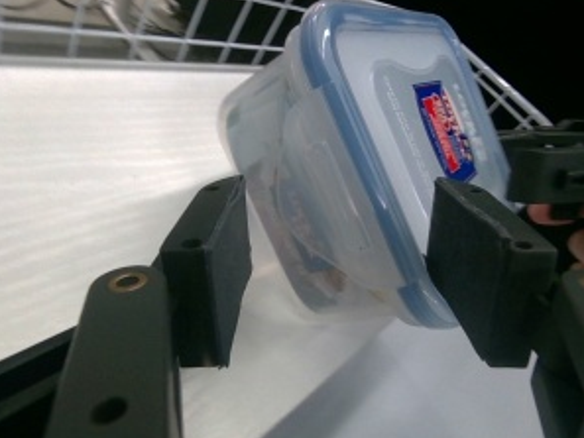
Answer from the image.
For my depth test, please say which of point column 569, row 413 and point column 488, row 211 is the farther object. point column 488, row 211
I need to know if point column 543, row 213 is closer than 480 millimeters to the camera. yes
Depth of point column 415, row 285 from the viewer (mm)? 124 millimeters
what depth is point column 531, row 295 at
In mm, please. 78 millimeters
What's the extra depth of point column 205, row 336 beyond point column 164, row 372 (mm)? 27 millimeters
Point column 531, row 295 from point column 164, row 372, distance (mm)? 66 millimeters
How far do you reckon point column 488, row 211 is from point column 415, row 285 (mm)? 41 millimeters
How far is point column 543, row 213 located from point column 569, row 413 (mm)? 197 millimeters
